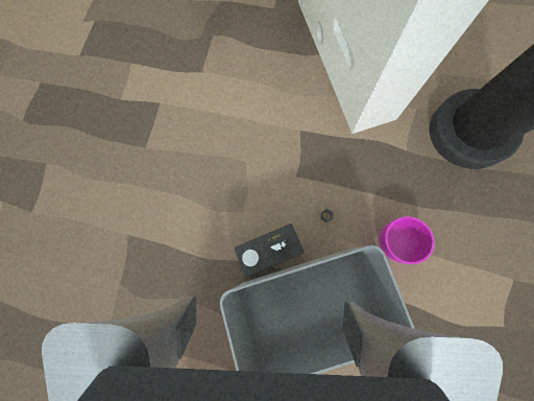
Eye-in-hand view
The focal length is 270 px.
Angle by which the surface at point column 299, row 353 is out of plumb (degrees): 0
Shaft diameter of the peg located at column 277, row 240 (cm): 2
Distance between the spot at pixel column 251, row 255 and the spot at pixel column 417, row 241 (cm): 18
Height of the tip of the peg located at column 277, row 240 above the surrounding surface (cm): 3
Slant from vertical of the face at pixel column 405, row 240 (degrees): 90
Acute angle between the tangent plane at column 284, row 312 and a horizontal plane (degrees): 0
